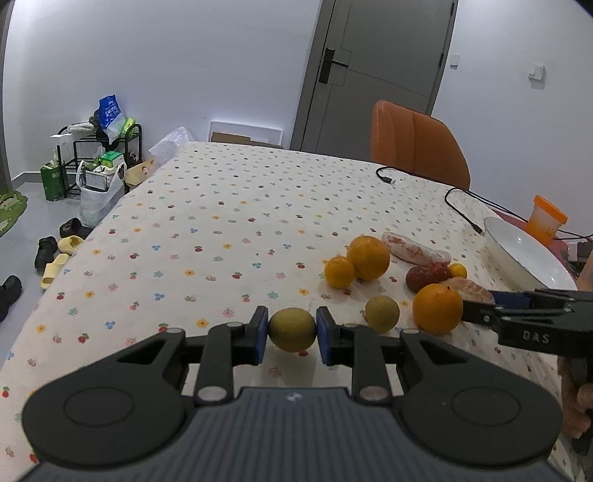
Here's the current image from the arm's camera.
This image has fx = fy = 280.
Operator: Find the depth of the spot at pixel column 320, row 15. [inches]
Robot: Around 47.0 in.
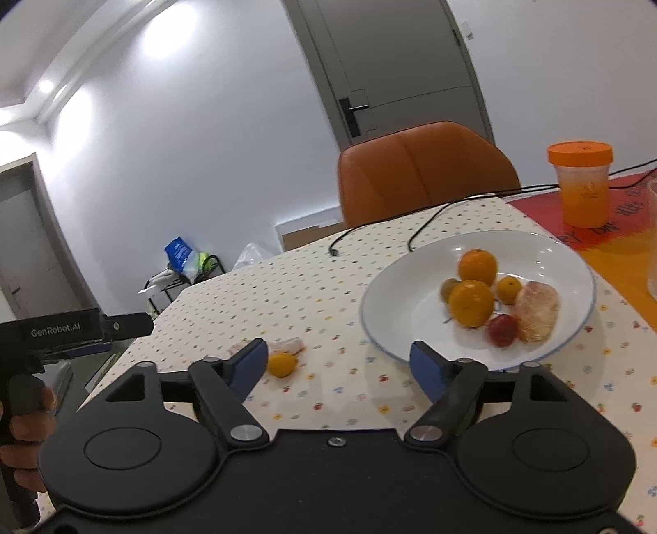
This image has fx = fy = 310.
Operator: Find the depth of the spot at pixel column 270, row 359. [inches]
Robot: Around 11.0 in.
